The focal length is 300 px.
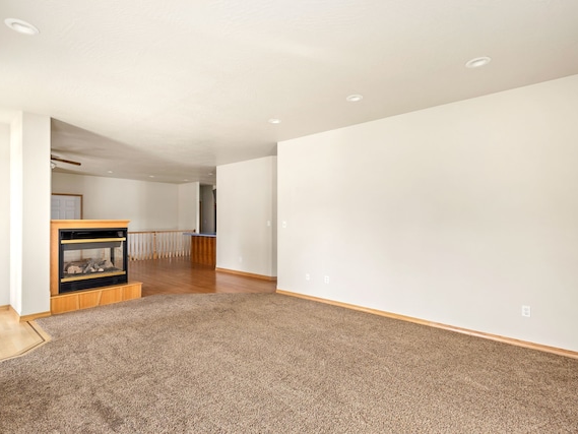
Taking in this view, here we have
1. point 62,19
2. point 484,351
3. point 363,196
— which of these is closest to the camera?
point 62,19

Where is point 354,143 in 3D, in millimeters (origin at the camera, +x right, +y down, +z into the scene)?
(927, -1049, 4362)

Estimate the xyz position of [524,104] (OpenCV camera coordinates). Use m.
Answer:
(2.40, -1.15, 3.14)

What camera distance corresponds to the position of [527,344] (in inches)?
121

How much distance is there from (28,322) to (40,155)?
82.0 inches

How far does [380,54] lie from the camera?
2493 millimetres

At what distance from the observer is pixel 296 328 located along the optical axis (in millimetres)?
3482

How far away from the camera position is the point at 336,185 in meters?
4.54

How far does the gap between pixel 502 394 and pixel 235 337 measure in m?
2.31

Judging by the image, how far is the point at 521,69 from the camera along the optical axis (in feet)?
9.12

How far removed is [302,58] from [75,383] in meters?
3.12

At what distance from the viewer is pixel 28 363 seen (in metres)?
2.57

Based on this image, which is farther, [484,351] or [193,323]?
[193,323]

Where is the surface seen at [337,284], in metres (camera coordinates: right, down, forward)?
(0.72, 1.00, 4.52)

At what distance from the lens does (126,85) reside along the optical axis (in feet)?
9.70

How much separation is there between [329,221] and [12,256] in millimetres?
4485

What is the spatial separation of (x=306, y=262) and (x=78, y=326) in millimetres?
3140

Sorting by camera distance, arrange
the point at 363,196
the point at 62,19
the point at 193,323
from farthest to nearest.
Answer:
the point at 363,196 → the point at 193,323 → the point at 62,19

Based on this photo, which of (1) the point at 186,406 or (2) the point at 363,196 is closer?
(1) the point at 186,406

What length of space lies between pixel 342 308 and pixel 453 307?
142cm

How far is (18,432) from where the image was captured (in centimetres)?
172

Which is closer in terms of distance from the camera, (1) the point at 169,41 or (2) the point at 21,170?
(1) the point at 169,41

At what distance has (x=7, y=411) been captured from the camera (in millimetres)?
1918
